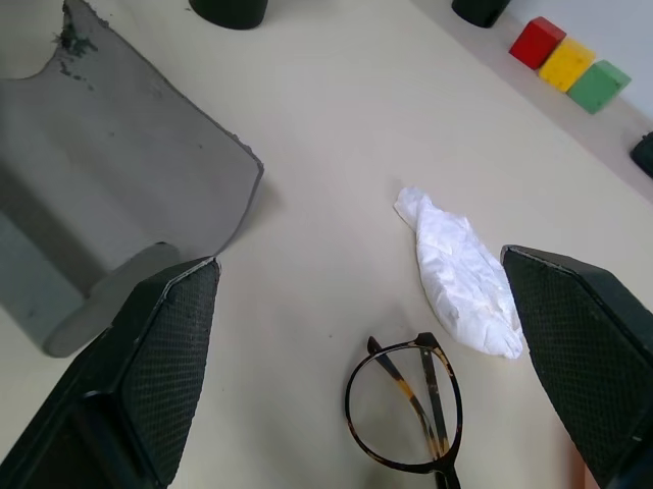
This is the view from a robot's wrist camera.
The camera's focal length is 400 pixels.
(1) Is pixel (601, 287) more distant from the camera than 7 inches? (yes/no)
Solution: no
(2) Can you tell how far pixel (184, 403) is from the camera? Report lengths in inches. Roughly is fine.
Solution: 3
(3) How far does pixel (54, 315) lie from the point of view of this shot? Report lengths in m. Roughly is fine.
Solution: 0.13
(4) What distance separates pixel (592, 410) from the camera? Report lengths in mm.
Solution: 69
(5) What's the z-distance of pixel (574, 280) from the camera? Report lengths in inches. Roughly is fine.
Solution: 3
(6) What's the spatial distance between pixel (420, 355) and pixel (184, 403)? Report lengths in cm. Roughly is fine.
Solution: 14
